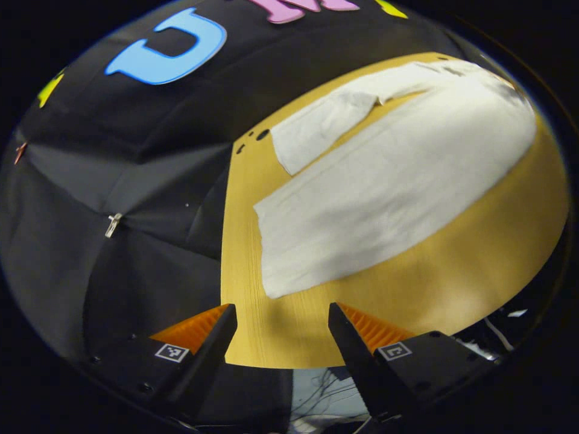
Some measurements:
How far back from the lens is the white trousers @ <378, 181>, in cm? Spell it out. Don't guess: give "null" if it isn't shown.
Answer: Twenty-three centimetres.
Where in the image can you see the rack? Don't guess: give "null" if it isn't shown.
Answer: null
